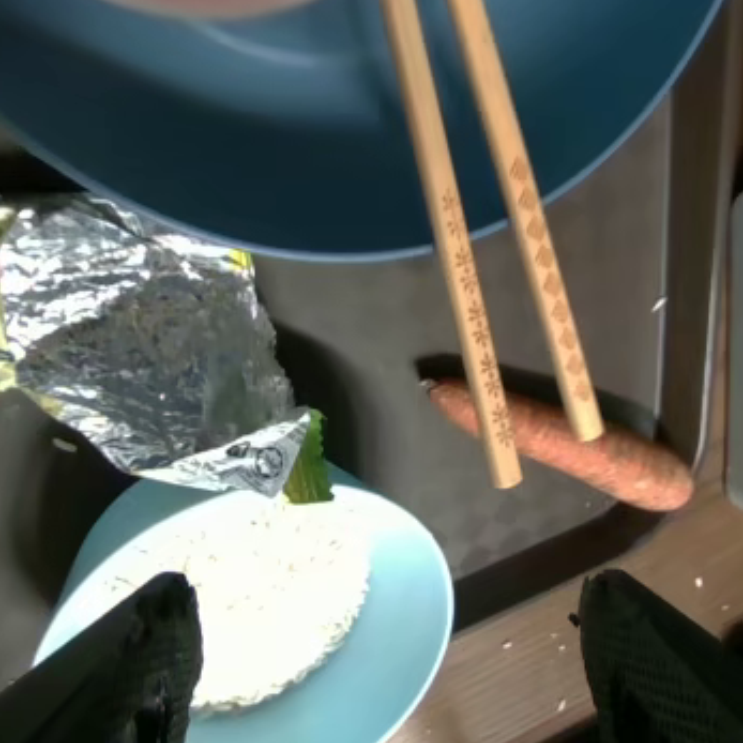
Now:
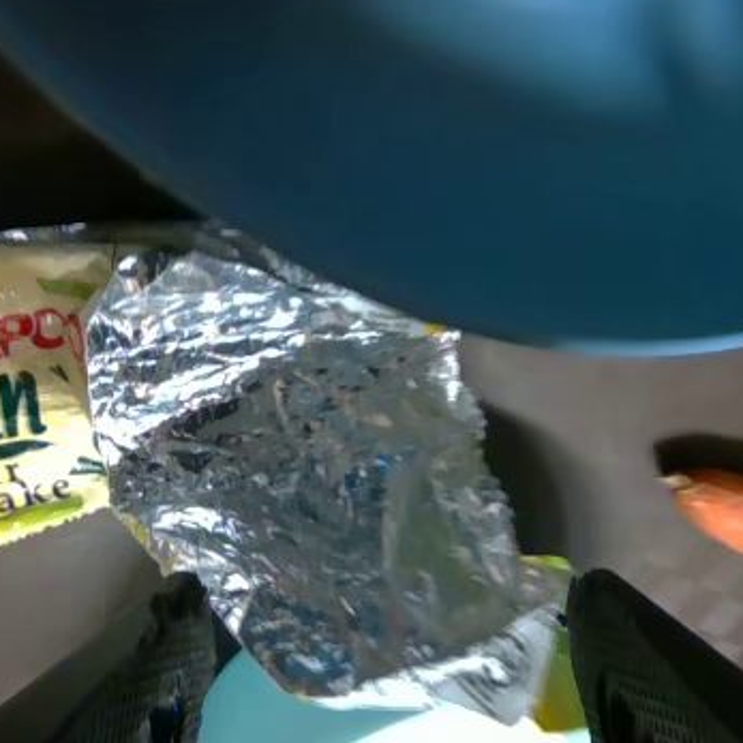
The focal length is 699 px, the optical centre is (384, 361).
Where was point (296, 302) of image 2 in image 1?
[141, 248]
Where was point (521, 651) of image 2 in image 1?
[280, 457]
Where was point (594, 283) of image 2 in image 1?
[301, 223]
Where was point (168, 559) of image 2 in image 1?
[55, 409]
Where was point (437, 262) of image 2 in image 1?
[201, 207]
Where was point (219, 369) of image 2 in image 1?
[91, 294]
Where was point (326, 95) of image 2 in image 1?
[146, 115]
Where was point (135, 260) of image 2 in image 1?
[31, 212]
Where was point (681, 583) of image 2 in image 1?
[451, 472]
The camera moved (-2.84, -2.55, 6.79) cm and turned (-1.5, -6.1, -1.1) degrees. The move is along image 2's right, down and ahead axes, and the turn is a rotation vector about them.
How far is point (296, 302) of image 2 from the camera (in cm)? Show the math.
Match in image 1: (141, 248)
Lens distortion: small
With the camera's turn undone = (141, 248) rotated by (1.5, 6.1, 1.1) degrees = (223, 229)
Parallax in x = 223 - 296 = -73 px
Pixels from centre = 223 - 384 = -161 px
Depth = (focal length × move right - pixels from centre × move ahead) / parallax = (699 × (-2.84) - (-161) × 6.79) / (-73) = (-1985.16 - (-1093.19)) / (-73) = -891.97 / (-73) = 12.2 cm
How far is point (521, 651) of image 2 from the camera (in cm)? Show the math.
Match in image 1: (280, 457)
Lens distortion: small
With the camera's turn undone = (280, 457) rotated by (1.5, 6.1, 1.1) degrees = (354, 436)
Parallax in y = 436 - 651 = -215 px
Pixels from centre = 436 - 361 = 75 px
Depth = (focal length × move down - pixels from centre × move ahead) / parallax = (699 × (-2.55) - 75 × 6.79) / (-215) = (-1782.45 - 509.25) / (-215) = -2291.7 / (-215) = 10.7 cm
